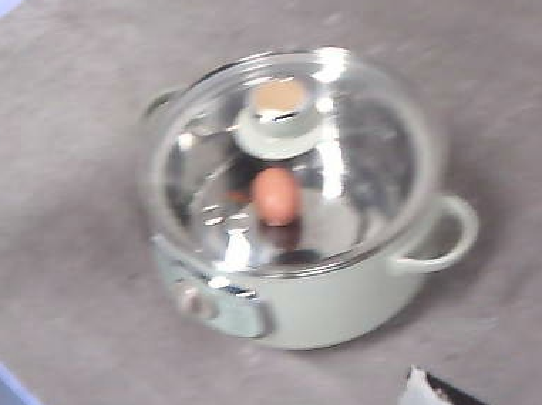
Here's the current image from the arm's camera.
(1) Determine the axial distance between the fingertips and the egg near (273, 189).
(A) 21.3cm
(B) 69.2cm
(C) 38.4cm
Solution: (C) 38.4cm
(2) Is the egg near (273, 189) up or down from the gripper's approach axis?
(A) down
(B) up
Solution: (A) down
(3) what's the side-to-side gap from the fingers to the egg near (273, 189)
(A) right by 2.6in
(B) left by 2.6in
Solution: (A) right by 2.6in
